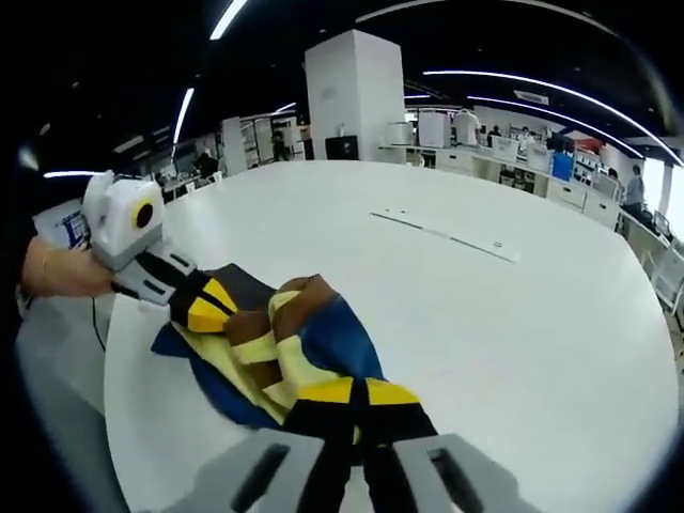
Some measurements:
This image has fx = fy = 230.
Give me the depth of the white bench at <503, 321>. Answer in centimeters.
19.8 cm

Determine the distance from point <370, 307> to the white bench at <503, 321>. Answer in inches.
5.8 in

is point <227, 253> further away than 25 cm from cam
Yes

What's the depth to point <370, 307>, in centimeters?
23.5 cm

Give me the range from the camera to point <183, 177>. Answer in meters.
3.704 m

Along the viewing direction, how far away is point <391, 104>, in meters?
2.380 m

